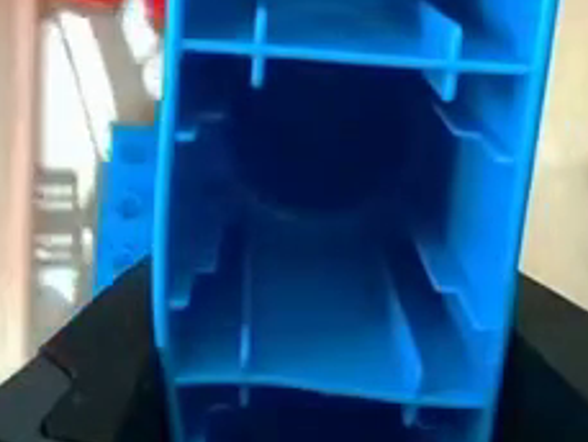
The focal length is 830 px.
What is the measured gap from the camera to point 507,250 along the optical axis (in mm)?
74

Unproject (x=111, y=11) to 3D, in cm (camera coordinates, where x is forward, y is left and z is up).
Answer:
(25.2, 5.7, 6.5)

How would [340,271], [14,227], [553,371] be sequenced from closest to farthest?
[553,371]
[340,271]
[14,227]

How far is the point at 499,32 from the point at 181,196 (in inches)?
1.33

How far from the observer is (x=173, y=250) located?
0.078 meters

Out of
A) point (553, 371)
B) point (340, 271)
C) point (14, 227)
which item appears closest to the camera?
point (553, 371)

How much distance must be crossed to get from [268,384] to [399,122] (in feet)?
0.148

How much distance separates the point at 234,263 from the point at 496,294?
34mm

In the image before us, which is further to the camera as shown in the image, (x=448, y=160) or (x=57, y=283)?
(x=57, y=283)

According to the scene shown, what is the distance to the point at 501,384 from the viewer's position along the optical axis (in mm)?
82

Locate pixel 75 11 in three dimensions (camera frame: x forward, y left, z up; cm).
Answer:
(25.0, 6.8, 6.5)

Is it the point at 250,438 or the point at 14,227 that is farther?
the point at 14,227

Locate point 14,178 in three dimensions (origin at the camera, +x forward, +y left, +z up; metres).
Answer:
(0.252, 0.086, 0.013)

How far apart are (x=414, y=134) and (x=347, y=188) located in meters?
0.013

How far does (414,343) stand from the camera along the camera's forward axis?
0.087 metres

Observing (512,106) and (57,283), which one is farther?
(57,283)

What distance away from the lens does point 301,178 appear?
11.4cm

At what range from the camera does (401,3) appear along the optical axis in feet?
0.354

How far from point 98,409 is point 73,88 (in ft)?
0.665

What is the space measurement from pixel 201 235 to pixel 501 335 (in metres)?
0.031

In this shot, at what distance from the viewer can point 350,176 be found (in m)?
0.113

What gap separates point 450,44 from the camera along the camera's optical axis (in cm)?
7.6

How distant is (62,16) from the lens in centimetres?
24.9
